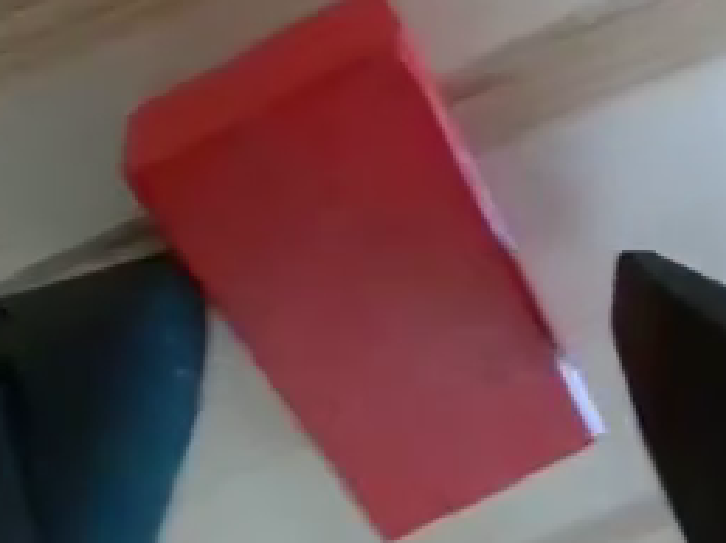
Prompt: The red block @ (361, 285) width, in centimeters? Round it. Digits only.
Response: 3

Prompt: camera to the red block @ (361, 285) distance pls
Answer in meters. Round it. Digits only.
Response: 0.10

